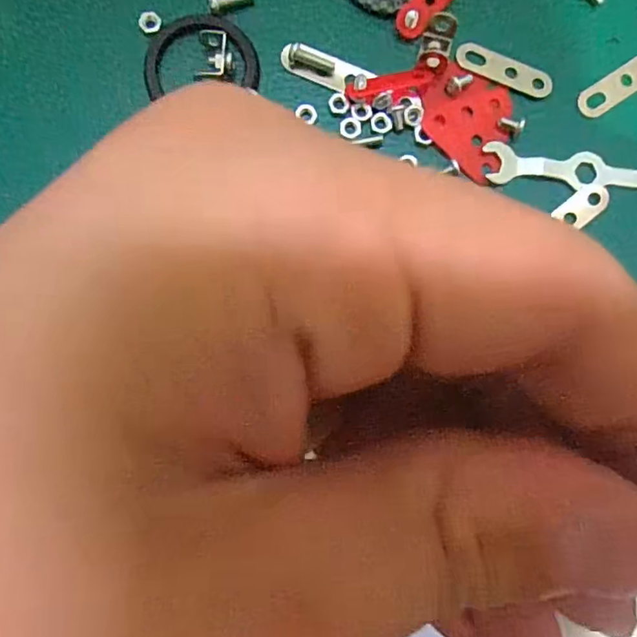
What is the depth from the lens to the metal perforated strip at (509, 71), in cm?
17.5
